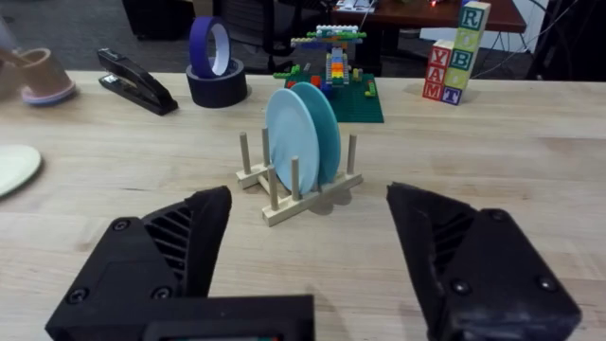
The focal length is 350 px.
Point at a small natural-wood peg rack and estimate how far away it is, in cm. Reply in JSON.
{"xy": [285, 207], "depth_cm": 36.8}
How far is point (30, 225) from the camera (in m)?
0.373
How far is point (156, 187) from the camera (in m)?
0.418
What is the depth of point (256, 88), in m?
0.608
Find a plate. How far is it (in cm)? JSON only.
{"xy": [310, 94], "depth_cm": 35.4}
